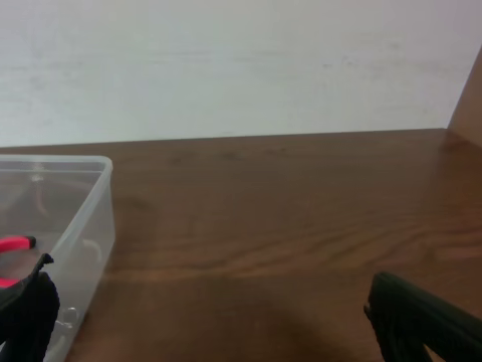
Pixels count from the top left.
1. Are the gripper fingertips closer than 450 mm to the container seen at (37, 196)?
Yes.
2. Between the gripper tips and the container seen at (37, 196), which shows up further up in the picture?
The container seen at (37, 196).
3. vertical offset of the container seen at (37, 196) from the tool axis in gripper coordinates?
Down: 101 mm.
